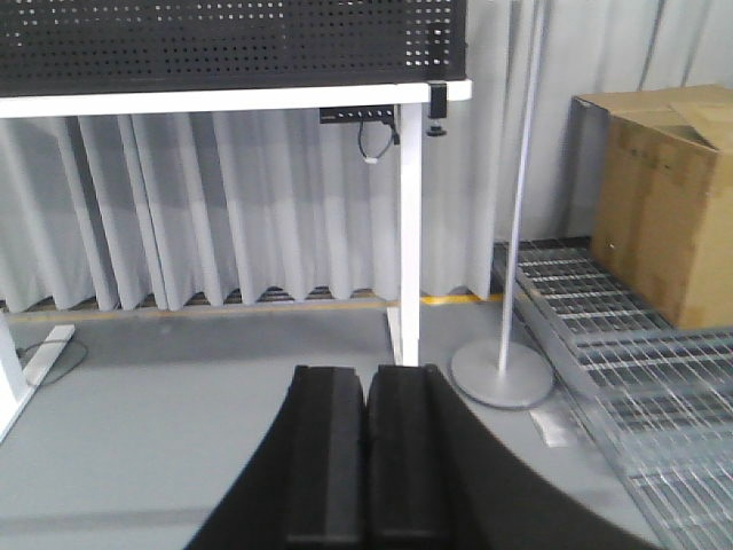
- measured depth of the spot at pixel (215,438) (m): 1.40
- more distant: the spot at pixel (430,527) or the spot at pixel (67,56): spot at pixel (67,56)
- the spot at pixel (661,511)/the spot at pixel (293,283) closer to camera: spot at pixel (661,511)
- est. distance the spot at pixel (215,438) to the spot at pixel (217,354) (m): 0.35
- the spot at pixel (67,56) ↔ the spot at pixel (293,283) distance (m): 1.09
